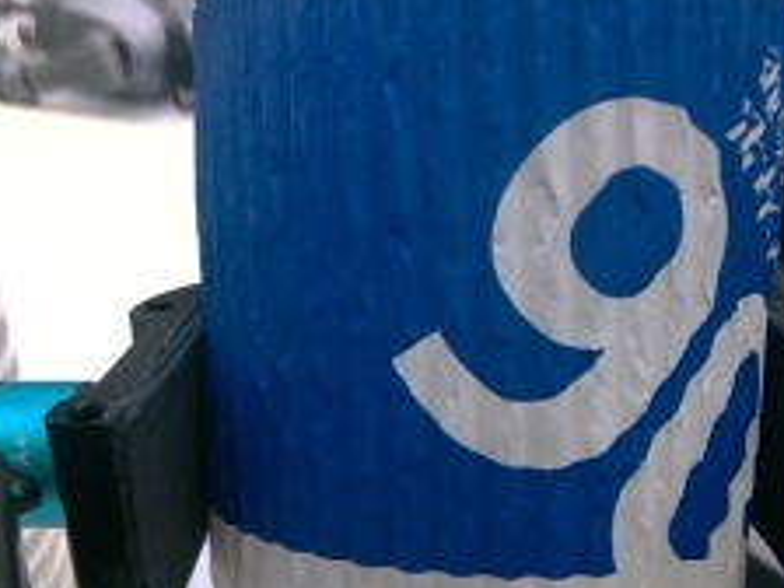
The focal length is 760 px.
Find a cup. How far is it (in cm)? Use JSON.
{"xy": [484, 288], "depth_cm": 7.0}
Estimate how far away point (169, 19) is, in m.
1.996
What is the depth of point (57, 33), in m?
1.961
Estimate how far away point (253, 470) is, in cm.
8.3
